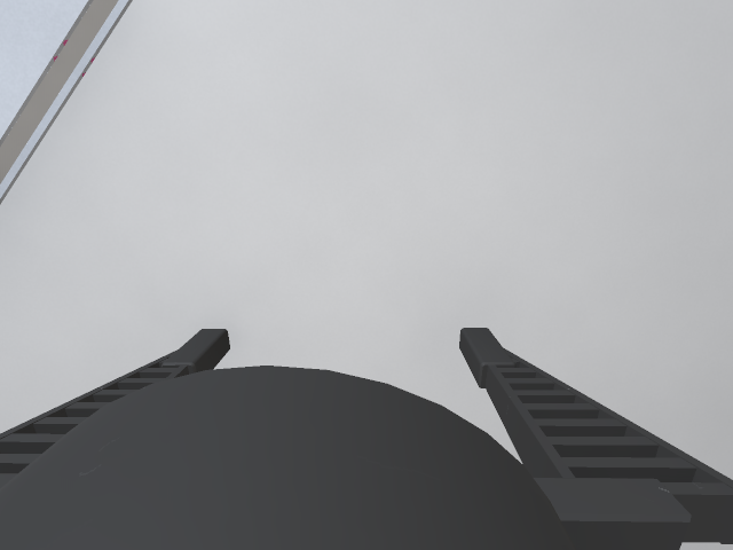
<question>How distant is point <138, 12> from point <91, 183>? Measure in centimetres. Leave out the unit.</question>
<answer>5.0</answer>
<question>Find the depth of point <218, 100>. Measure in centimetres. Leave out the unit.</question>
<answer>9.3</answer>
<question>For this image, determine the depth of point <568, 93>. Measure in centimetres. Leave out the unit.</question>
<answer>9.8</answer>
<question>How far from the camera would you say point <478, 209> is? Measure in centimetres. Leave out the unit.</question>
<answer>10.2</answer>
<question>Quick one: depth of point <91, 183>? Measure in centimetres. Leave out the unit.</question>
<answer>9.5</answer>
